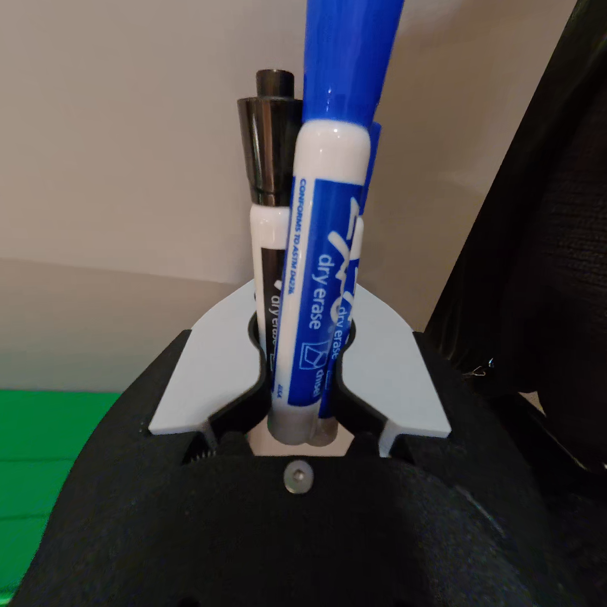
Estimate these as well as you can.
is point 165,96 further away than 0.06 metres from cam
Yes.
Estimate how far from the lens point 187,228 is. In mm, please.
Approx. 136 millimetres.
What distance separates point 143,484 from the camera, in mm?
Approx. 52 millimetres.
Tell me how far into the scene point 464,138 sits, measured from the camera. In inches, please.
Approx. 5.2 inches.
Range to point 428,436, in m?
Approx. 0.061 metres.
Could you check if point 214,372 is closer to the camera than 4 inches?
Yes.
